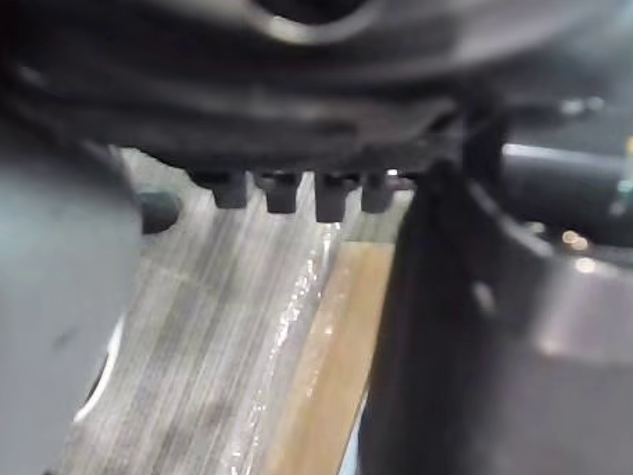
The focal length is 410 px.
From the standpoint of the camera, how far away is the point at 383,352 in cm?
6.6

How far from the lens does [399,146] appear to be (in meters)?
0.062

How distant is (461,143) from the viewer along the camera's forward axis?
5.8cm

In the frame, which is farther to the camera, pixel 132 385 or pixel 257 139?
pixel 132 385

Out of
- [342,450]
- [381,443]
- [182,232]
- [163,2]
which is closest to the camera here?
[163,2]

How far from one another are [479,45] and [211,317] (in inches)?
26.00

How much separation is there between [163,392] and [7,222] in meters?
0.670

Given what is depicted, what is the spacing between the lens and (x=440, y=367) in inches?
2.10

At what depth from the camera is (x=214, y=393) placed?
2.238ft

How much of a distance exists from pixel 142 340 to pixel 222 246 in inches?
7.33

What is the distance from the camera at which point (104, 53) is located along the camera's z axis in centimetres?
4.9

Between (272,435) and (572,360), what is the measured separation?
702mm

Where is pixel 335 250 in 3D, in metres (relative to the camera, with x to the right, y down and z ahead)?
(0.030, 0.021, 0.683)

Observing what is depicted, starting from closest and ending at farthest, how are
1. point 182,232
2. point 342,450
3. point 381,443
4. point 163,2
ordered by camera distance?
point 163,2 < point 381,443 < point 342,450 < point 182,232

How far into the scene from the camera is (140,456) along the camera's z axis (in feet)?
2.138

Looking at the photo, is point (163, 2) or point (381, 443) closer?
point (163, 2)

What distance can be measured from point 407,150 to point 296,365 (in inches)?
25.24

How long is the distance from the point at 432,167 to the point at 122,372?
677 mm

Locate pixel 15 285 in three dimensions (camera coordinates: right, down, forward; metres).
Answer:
(-0.046, 0.007, 0.062)

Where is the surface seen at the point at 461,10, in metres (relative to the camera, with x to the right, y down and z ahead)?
(0.016, -0.025, 0.046)

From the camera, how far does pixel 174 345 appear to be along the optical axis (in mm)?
647

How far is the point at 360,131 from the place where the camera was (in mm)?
58

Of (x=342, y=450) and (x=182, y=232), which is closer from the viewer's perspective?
(x=342, y=450)
